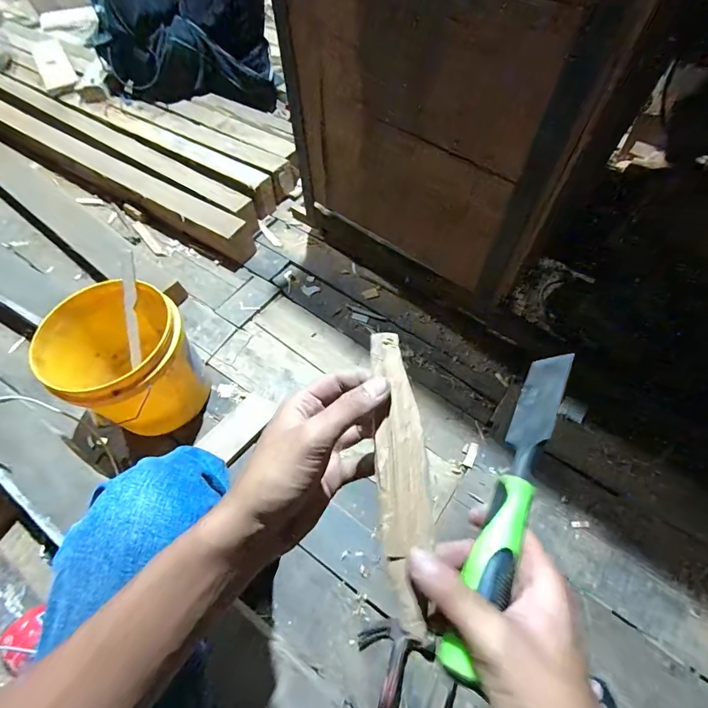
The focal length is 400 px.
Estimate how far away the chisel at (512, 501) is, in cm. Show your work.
Edge pixels: (552, 356), (456, 681)
Actual size ≈ 25.3 cm
Size in pixels = √((552 - 456)² + (681 - 356)²) = 339 px
Depth = focal length · actual size / size in pixels = 400 · 25.3 / 339 = 29.9 cm
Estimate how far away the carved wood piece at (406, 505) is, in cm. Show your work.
Edge pixels: (390, 333), (415, 638)
Actual size ≈ 20.6 cm
Size in pixels = √((415 - 390)² + (638 - 333)²) = 306 px
Depth = focal length · actual size / size in pixels = 400 · 20.6 / 306 = 26.9 cm
